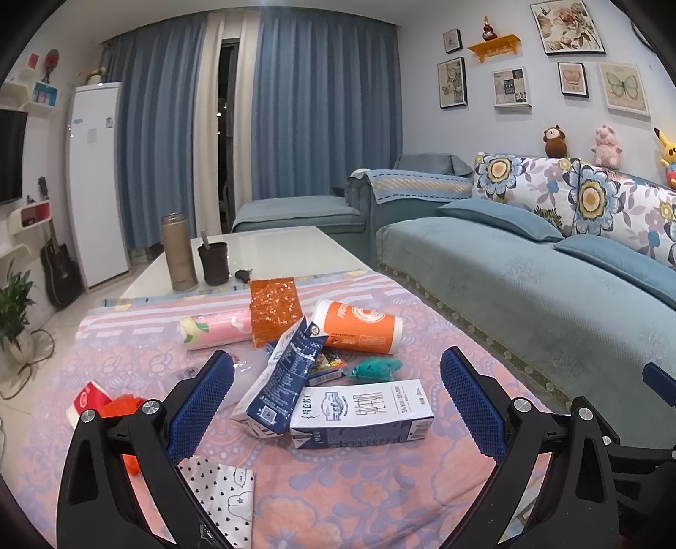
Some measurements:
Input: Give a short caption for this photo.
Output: Cluttered table in a living room
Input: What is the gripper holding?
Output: Nothing, as far as can be seen
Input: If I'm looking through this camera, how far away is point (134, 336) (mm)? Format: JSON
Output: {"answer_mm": 359}
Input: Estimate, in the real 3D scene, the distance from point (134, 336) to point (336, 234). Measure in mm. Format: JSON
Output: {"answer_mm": 1174}
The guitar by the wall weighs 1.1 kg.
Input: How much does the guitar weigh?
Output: The guitar weighs 1.1 kg.
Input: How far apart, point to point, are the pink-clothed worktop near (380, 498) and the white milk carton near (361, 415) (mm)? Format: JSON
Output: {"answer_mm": 82}
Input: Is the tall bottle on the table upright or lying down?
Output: The tall bottle is standing upright.
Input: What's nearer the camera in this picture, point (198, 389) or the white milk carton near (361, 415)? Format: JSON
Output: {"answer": "point (198, 389)"}
